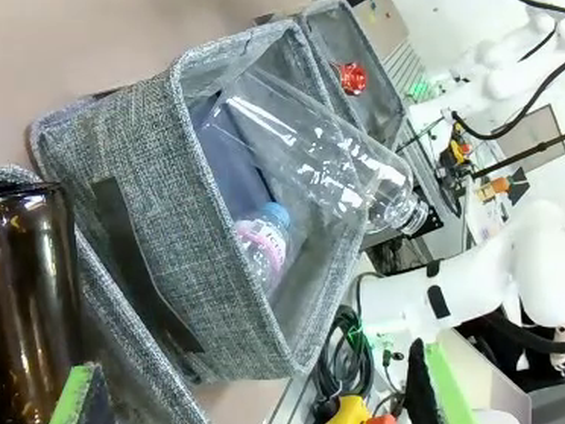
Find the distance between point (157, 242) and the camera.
318 millimeters
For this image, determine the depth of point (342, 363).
831 millimeters
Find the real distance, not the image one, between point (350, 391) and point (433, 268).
255 millimeters
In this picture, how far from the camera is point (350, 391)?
819 millimeters
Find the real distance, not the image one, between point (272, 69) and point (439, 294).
515 millimeters
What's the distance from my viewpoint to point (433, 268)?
916 millimeters
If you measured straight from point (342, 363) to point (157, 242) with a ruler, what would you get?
582 millimeters
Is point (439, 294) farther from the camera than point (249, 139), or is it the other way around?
Point (439, 294)
